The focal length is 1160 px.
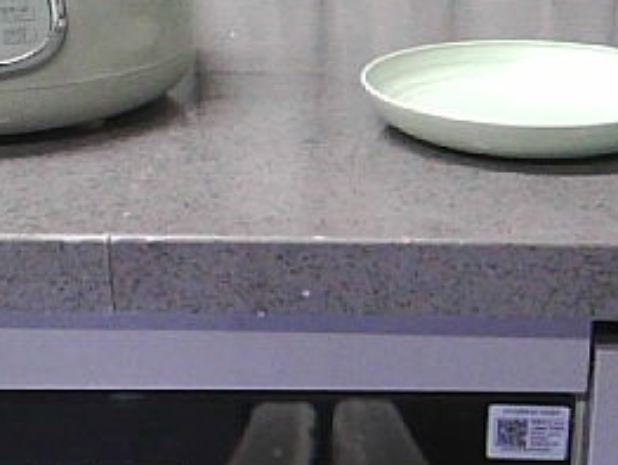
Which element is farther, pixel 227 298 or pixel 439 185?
pixel 439 185

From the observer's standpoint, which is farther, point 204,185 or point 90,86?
point 90,86

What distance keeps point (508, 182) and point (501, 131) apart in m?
0.03

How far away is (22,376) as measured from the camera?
1.902 feet

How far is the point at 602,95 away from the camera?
28.19 inches

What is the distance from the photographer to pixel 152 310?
548 mm

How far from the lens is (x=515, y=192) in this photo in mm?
584

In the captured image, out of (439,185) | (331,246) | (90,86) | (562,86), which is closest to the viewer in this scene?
(331,246)

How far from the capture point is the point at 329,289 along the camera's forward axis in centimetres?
53.9

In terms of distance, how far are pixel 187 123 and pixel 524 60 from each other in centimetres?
22.7

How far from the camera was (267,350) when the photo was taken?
57.0cm

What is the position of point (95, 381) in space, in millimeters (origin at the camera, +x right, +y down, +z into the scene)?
(-104, 73, 580)

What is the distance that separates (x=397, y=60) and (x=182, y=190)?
210 mm

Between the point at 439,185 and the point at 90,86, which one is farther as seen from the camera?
the point at 90,86

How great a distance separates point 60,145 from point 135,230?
14.4 cm

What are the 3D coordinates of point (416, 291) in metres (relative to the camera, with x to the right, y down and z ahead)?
(0.049, 0.027, 0.538)

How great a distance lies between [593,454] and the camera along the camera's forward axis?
0.58 m

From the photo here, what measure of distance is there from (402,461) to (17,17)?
0.55 metres

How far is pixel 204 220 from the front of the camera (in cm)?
55.6

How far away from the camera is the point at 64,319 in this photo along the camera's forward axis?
563 mm

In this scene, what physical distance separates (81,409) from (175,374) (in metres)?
0.05

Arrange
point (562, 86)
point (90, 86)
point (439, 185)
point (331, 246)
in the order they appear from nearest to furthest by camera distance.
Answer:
1. point (331, 246)
2. point (439, 185)
3. point (90, 86)
4. point (562, 86)

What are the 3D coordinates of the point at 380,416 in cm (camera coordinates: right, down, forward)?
(0.7, 1.7, 11.1)
